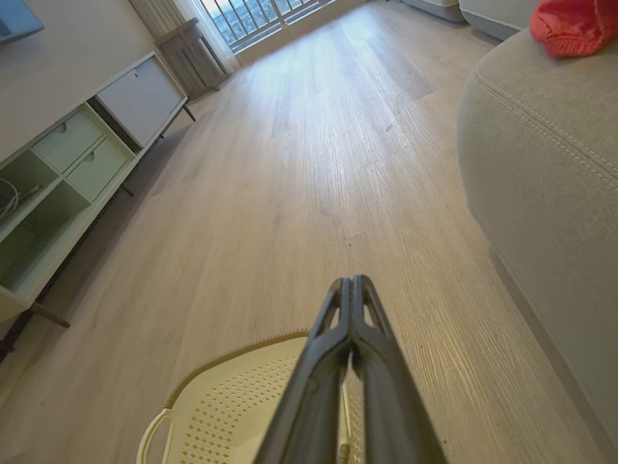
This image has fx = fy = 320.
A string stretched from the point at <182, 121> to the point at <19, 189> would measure 162.9 centimeters.
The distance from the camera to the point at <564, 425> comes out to 36.2 centimeters.
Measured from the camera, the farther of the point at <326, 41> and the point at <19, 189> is the point at <326, 41>.
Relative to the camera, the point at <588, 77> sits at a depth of 23.7 centimeters.
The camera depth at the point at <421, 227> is 71.8 centimeters.
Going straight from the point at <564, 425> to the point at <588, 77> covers 40.2 centimeters.
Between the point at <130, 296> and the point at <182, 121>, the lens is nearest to the point at <130, 296>.
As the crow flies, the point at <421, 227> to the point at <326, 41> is 244.1 centimeters.
